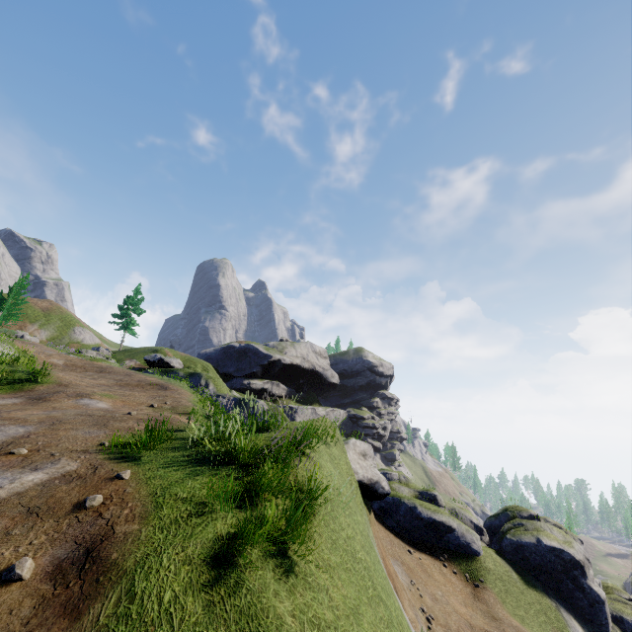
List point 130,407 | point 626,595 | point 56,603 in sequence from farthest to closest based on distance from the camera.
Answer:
point 626,595 → point 130,407 → point 56,603

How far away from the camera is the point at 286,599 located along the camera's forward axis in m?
4.39

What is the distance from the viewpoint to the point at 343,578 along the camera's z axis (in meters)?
5.79

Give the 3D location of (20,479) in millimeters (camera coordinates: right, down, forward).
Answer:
(-4852, 2681, 5184)

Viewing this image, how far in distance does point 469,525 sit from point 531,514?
16.4ft

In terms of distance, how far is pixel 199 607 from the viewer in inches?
150

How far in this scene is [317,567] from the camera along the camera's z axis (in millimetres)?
4914

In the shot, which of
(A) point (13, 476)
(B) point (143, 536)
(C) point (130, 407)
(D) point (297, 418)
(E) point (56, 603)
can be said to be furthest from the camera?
(D) point (297, 418)

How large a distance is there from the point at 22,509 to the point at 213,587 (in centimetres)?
302

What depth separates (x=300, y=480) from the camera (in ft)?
23.6

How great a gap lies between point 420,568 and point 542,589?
8478 millimetres

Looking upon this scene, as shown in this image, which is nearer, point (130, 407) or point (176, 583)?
point (176, 583)

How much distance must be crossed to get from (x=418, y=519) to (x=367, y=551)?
14.4 m

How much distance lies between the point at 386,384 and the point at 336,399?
1272 centimetres

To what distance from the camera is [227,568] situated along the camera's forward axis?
431 cm

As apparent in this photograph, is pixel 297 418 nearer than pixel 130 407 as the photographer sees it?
No

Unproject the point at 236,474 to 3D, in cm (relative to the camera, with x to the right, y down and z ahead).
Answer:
(-157, 314, 626)

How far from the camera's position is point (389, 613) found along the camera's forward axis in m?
6.71

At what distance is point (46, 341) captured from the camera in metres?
51.4

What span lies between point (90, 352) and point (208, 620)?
30.2 meters

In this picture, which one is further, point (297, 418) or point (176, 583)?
point (297, 418)

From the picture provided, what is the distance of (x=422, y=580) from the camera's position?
16.0 metres

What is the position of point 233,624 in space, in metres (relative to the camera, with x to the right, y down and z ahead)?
(-1.00, 3.76, 3.85)
